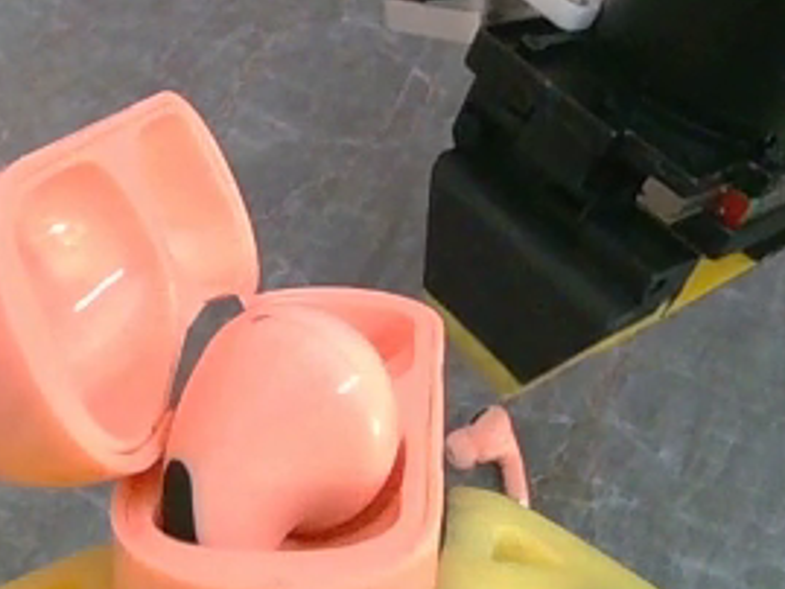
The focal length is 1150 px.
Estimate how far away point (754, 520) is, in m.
0.337
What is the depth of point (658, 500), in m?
0.340
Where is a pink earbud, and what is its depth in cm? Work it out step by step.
Location: (284, 424)
Opposite edges: (170, 430), (398, 430)
Size in the image = 398 - 170 = 228 px
Physical size ≈ 1.5 cm
Depth = focal length * physical size / size in the image = 1150 * 1.5 / 228 = 7.6 cm
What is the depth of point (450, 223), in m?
0.279
